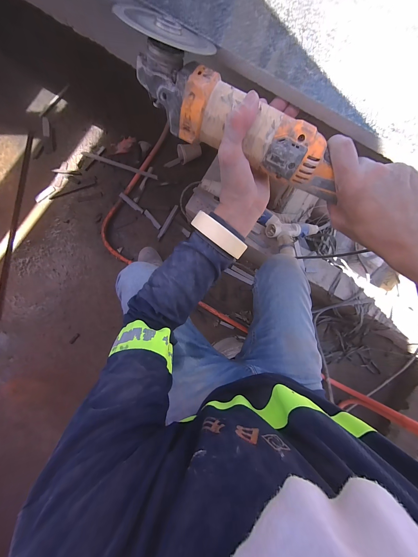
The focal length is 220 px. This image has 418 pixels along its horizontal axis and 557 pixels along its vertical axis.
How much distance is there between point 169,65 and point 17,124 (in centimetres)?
128.8

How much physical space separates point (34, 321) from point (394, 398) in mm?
1573

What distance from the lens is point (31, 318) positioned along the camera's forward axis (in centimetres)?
92.0

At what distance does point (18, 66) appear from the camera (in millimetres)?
951

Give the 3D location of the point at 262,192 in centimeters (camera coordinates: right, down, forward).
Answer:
(7.3, -11.8, 29.7)

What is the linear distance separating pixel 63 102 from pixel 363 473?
154.9 cm

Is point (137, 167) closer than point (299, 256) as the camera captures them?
No

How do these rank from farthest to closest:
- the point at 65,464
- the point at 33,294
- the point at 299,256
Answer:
the point at 33,294 > the point at 299,256 > the point at 65,464

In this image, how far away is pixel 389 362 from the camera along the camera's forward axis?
1.005 meters

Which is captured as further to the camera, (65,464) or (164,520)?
(65,464)

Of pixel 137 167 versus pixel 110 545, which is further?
pixel 137 167

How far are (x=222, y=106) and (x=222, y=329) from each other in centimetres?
84.4

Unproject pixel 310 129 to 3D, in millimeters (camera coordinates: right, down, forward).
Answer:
(116, -169, 246)

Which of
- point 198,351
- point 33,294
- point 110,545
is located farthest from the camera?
point 33,294

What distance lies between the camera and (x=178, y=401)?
1.419 feet

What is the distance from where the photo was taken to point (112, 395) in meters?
0.230

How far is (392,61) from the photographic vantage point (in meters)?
0.256

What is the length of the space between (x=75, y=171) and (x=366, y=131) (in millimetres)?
1135

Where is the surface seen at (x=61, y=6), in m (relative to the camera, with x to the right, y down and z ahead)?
(-0.254, -0.468, 0.372)

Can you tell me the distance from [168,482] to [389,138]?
0.406 meters

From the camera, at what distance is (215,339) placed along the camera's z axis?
97.7 cm

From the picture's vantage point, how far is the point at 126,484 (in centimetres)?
15.9

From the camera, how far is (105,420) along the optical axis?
0.658 feet
